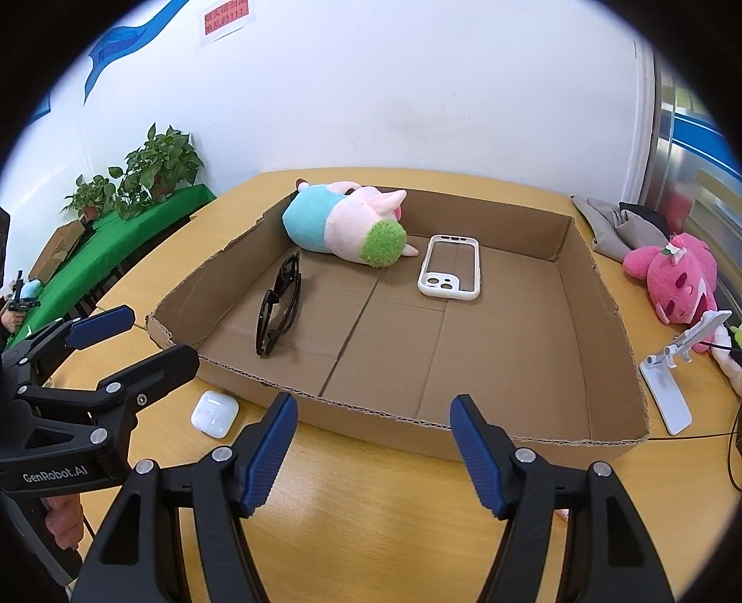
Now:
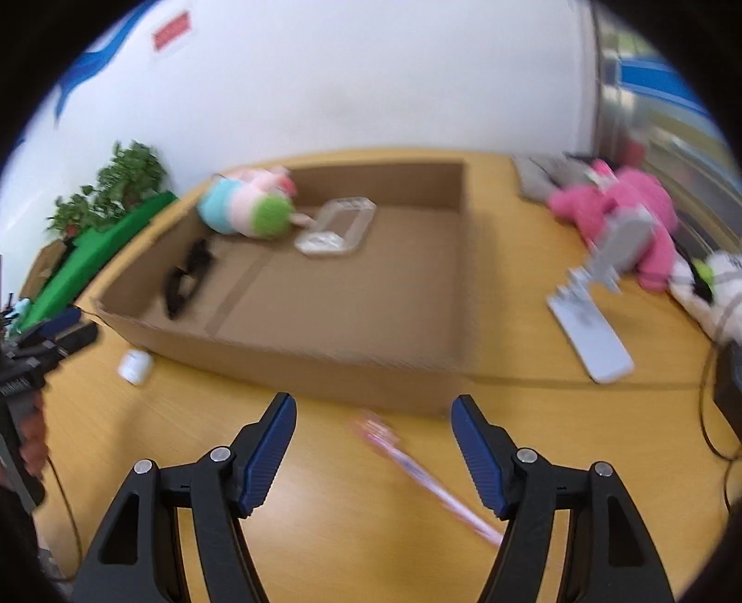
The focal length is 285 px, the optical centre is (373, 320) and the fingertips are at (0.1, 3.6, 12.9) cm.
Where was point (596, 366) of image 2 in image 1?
[671, 422]
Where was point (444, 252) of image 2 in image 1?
[558, 309]
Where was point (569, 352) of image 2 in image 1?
[654, 410]
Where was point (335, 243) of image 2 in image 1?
[455, 285]
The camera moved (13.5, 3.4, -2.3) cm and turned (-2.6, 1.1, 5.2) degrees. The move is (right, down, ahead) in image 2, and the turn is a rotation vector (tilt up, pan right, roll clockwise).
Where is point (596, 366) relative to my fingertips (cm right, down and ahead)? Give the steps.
Same point in image 1: (671, 422)
Lens distortion: too large to triangulate
Estimated depth ≈ 19.6 cm
Right of the camera ≈ 20.1 cm
Down from the camera ≈ 4.1 cm
From the fingertips = (right, down, depth) − fingertips = (20.1, 4.1, 19.6) − (0.1, 3.6, 12.9) = (20.0, 0.5, 6.7) cm
Is that point where the fingertips would close? no
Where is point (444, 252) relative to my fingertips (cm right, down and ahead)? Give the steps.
Same point in image 1: (558, 309)
Lens distortion: too large to triangulate
Estimated depth ≈ 32.8 cm
Right of the camera ≈ 8.5 cm
Down from the camera ≈ -8.2 cm
From the fingertips = (right, down, depth) − fingertips = (8.5, -8.2, 32.8) − (0.1, 3.6, 12.9) = (8.4, -11.8, 19.9) cm
Is that point where the fingertips would close? no
